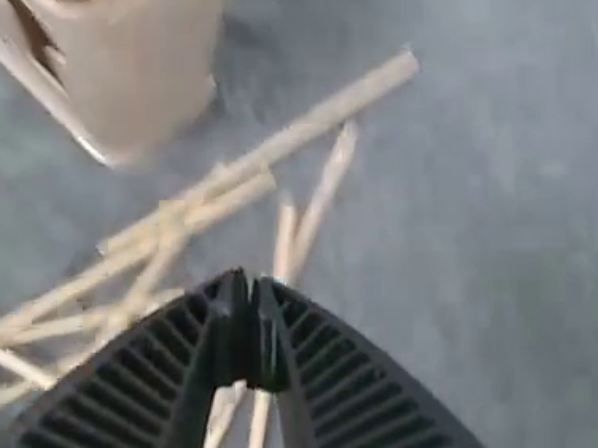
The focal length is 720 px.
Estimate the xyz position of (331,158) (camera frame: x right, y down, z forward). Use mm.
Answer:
(16, -33, 362)

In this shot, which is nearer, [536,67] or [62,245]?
[62,245]

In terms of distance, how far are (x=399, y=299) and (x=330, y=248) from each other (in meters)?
0.042

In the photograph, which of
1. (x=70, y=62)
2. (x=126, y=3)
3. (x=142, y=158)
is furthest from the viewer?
(x=142, y=158)

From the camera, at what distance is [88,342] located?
12.90 inches

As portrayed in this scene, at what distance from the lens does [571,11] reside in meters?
0.404

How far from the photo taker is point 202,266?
1.122 feet

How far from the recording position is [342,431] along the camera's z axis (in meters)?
0.095

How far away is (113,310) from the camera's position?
33.2 cm

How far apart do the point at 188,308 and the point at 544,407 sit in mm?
281

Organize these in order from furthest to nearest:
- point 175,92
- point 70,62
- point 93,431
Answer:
point 175,92, point 70,62, point 93,431

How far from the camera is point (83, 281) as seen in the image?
0.334 m

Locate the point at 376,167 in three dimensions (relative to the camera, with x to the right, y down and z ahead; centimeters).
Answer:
(3.9, -2.9, 36.5)

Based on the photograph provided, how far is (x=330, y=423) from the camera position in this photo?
0.316ft

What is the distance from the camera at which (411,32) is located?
1.270ft

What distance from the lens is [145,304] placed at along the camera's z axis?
0.334 metres

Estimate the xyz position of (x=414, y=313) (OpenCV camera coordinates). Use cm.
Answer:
(5.6, 4.3, 35.5)

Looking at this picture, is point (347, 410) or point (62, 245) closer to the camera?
point (347, 410)

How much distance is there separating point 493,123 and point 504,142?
0.012 meters

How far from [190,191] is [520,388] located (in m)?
0.185

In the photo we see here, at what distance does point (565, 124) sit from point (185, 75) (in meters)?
0.209

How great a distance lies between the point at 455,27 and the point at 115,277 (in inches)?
8.78

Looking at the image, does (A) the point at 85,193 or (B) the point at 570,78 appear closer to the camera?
(A) the point at 85,193
